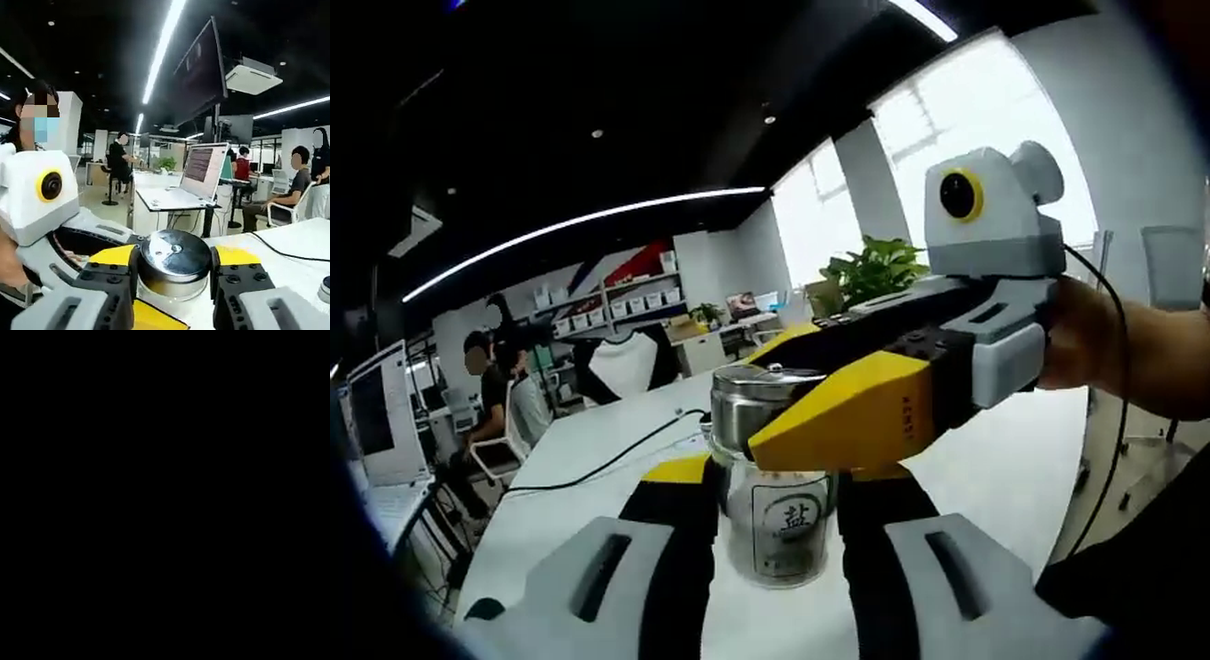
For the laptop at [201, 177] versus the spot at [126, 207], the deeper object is the spot at [126, 207].
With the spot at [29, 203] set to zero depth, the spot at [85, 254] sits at five centimetres.
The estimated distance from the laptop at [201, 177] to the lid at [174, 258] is seventy-five centimetres.
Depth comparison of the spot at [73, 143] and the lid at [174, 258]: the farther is the spot at [73, 143].
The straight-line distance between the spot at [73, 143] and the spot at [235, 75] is four hundred fifty-four centimetres.
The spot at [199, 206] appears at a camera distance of sixty-nine centimetres.
